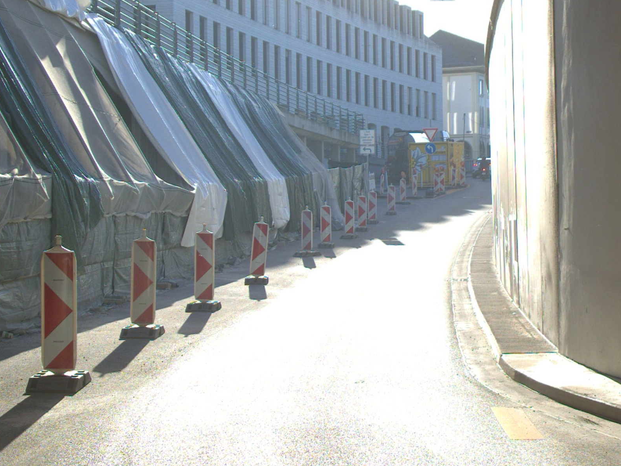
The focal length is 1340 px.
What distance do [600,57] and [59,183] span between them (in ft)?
27.8

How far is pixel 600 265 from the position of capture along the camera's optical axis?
39.5ft

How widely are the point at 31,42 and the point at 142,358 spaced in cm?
840

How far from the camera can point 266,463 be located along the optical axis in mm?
8412

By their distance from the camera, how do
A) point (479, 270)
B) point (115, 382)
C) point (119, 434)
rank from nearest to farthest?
point (119, 434)
point (115, 382)
point (479, 270)

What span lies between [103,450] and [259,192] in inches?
998

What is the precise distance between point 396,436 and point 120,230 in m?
12.7

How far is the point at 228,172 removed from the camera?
31.0 m

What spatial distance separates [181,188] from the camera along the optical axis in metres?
25.4

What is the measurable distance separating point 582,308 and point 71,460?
5.95 meters

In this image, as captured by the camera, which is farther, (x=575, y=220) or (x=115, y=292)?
(x=115, y=292)

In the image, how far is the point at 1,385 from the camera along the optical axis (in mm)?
11904

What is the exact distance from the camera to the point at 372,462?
841 centimetres

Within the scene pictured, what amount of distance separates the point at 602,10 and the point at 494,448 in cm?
468

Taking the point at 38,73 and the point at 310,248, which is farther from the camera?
the point at 310,248

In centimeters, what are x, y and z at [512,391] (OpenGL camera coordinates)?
(178, -139, -1186)

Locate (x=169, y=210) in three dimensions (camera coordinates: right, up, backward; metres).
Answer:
(-2.60, 0.41, -24.76)

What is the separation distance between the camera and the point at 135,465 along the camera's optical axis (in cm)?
828

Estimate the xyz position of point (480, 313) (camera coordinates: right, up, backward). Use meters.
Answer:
(2.56, -1.20, -20.17)

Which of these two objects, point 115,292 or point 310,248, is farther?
point 310,248

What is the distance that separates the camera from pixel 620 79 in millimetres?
11397

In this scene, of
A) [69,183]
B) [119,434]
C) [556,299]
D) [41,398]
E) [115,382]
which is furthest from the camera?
[69,183]

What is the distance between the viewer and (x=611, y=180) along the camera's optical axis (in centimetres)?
1166
